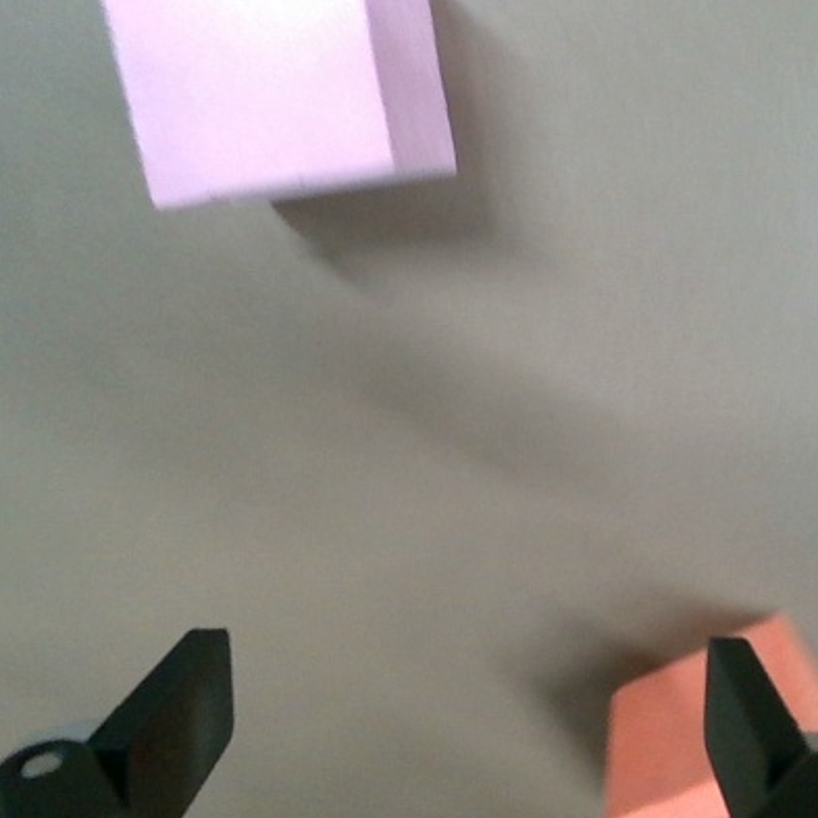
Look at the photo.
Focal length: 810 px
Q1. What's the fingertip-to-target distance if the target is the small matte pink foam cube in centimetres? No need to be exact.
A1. 15 cm.

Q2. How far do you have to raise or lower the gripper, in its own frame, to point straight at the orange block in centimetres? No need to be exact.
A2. 5 cm down.

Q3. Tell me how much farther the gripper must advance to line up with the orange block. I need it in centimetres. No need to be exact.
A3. 4 cm.

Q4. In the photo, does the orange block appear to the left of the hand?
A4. Nope.

